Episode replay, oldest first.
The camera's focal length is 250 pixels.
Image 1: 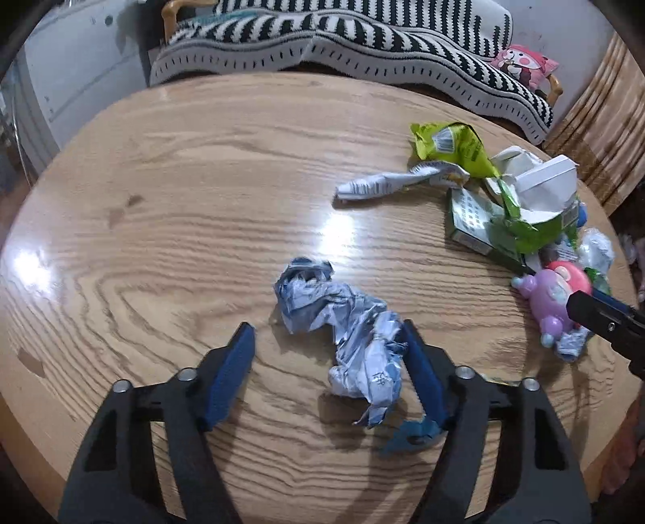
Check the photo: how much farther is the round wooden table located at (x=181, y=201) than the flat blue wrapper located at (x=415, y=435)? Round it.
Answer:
7 cm
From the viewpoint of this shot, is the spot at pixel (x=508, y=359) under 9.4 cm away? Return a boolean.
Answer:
False
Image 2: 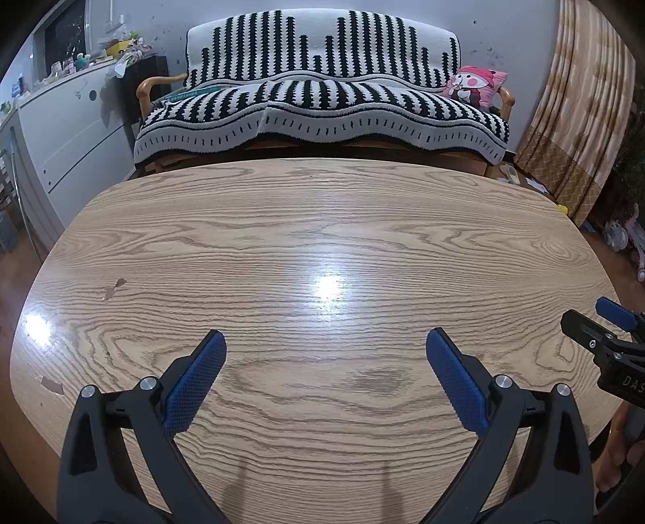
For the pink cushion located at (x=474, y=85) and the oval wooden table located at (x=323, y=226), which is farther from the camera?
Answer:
The pink cushion
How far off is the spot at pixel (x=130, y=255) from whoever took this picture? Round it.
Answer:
27 cm
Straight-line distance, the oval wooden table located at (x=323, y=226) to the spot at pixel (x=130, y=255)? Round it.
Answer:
27 cm
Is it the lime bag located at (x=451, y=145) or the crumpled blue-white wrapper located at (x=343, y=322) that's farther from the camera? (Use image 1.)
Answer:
The lime bag
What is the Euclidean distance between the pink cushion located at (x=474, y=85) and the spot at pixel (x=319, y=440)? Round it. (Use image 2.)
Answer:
137 cm
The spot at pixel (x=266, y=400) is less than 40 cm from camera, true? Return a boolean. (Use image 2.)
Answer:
True
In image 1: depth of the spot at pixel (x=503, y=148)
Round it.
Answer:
27 cm
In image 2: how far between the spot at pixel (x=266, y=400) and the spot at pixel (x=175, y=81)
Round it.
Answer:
146 cm
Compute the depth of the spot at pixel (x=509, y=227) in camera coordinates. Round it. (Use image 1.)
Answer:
15 cm
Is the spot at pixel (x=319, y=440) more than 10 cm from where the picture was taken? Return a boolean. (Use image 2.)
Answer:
True
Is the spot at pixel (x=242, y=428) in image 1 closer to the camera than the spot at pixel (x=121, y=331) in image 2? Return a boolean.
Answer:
True
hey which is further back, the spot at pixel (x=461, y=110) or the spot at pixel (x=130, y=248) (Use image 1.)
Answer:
The spot at pixel (x=461, y=110)
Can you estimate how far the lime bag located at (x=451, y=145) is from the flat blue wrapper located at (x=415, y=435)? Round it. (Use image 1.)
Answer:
20 cm
